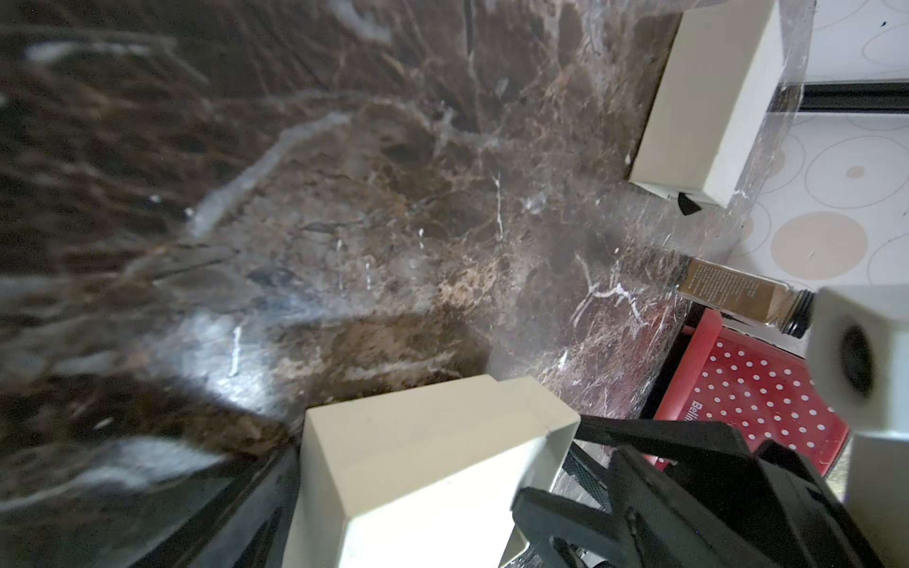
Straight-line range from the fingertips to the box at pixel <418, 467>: 1.2 cm.
